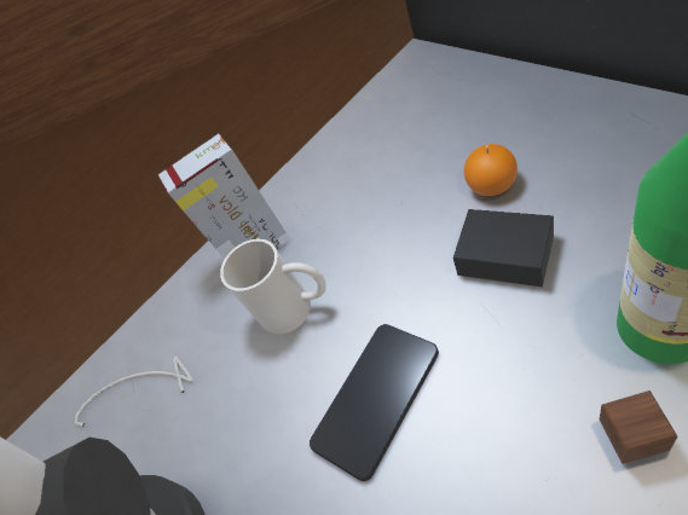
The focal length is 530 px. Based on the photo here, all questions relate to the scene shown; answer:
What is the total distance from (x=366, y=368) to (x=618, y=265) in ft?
0.911

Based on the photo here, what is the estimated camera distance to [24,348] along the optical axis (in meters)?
2.061

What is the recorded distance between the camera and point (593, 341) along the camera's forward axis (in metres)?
0.506

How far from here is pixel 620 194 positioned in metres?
0.591

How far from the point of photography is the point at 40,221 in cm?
255.4

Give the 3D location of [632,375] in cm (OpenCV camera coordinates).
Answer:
(25.9, 10.6, 47.8)

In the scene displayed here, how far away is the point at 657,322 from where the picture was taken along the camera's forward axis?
1.407 feet

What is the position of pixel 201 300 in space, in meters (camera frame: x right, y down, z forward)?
(-0.190, 0.057, 0.700)

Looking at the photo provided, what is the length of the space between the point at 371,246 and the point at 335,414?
0.717 ft

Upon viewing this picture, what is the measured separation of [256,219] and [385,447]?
0.317 meters

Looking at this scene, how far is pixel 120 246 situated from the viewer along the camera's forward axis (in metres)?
2.244

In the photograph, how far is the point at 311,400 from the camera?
56.3 cm

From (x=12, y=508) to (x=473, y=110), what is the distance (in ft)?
2.225

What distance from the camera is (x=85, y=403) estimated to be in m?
0.655

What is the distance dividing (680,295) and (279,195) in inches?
20.66

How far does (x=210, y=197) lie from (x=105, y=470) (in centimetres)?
30.7

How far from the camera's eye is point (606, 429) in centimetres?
45.0

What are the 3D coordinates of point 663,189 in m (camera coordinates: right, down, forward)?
(0.204, -0.044, 0.342)
